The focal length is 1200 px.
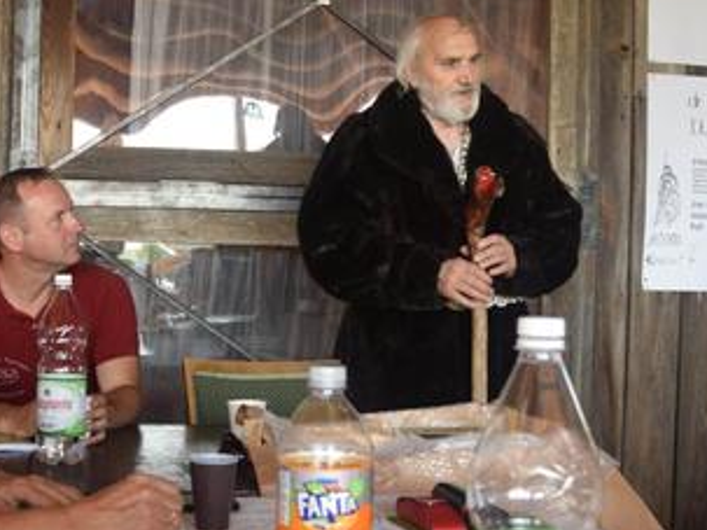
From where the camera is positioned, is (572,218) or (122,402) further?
(572,218)

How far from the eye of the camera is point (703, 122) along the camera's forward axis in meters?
4.36

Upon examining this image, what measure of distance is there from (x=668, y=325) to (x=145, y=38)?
2084mm

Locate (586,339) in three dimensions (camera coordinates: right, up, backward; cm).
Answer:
(81, -26, -424)

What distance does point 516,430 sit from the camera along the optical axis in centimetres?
166

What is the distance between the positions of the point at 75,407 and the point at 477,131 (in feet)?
5.70

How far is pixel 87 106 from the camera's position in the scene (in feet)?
12.5

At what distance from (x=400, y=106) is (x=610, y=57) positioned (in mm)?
1156

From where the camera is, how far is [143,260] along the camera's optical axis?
12.9 ft

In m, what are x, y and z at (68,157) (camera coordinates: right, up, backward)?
(-0.90, 0.34, -3.76)

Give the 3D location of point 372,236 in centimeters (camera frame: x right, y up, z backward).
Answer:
(5, 8, -330)

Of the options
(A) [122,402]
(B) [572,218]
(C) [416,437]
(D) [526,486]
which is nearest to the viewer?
(D) [526,486]

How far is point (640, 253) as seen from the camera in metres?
4.29

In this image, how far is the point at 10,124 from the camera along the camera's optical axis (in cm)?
370

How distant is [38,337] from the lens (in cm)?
298

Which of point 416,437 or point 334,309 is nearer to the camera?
point 416,437

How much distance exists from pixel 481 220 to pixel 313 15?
3.99 feet

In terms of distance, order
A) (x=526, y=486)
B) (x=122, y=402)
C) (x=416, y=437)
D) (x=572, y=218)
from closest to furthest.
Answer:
(x=526, y=486), (x=416, y=437), (x=122, y=402), (x=572, y=218)

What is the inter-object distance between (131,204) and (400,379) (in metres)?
1.11

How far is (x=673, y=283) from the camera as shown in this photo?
4341 mm

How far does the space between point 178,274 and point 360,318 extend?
825 millimetres

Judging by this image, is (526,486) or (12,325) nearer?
(526,486)

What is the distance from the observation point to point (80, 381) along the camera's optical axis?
6.72 feet
